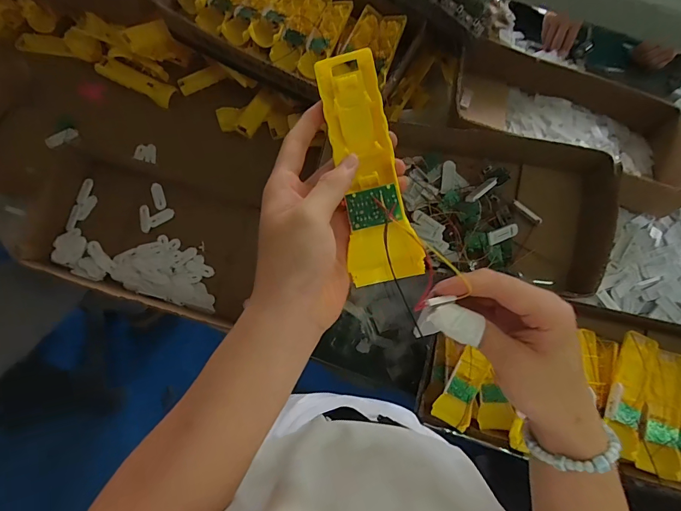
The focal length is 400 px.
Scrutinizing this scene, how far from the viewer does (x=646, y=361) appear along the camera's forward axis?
1.797 feet

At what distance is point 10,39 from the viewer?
2.766ft

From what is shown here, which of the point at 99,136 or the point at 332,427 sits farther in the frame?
the point at 99,136

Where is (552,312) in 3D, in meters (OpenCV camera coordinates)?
(0.137, 0.037, 0.256)

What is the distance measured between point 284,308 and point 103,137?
734 millimetres

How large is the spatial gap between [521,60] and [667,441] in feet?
2.107

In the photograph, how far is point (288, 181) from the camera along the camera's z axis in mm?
257

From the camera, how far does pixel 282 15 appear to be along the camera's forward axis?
0.693m

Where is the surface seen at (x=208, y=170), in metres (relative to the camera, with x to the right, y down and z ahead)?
(-0.247, -0.159, 0.742)

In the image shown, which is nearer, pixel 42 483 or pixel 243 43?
pixel 243 43

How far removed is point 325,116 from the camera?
28.3cm

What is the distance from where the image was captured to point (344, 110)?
11.34 inches

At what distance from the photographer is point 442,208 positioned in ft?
2.101

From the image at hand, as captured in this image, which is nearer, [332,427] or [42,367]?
[332,427]

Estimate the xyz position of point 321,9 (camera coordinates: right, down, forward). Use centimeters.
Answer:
(-3.4, -43.6, 70.2)

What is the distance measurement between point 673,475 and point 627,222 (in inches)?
15.84

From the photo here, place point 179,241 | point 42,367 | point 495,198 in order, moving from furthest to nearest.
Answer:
point 42,367 → point 179,241 → point 495,198

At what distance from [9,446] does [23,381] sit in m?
0.204

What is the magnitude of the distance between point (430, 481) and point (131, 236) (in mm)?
635

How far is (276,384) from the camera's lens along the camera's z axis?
0.836 ft

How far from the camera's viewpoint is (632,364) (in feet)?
1.793

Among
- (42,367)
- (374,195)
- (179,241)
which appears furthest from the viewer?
(42,367)

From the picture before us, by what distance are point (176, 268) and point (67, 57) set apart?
20.67 inches
